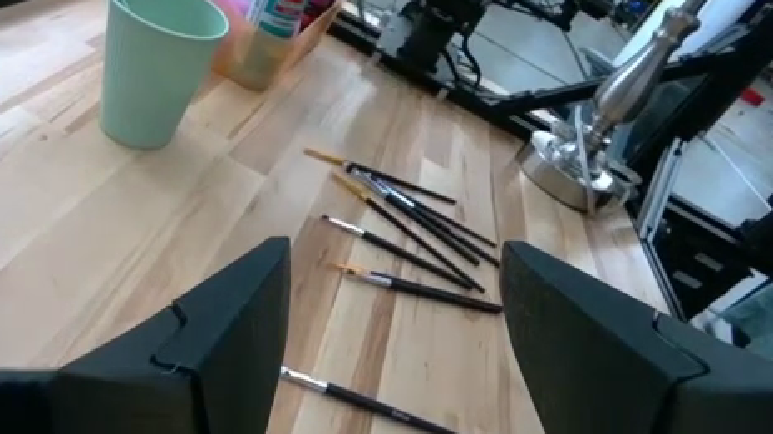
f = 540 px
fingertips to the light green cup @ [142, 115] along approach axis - 0.281m
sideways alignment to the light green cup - Left: 0.159m
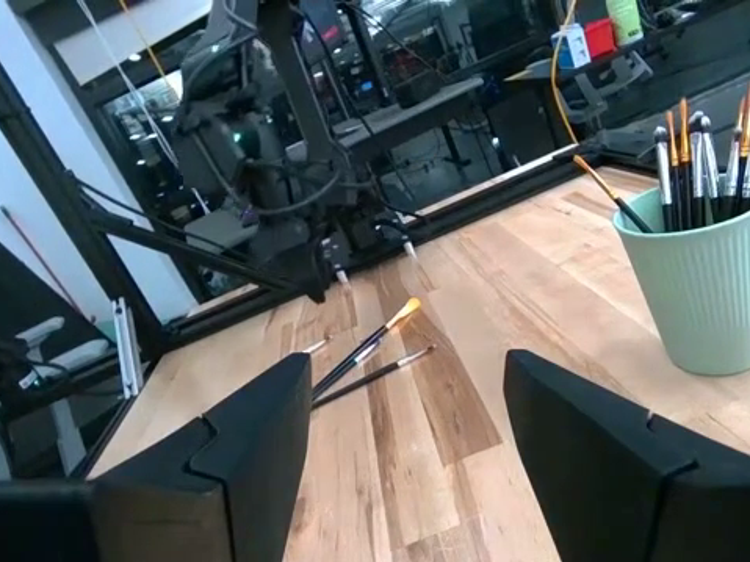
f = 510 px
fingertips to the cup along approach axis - 0.168m
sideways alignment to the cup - Right: 0.169m
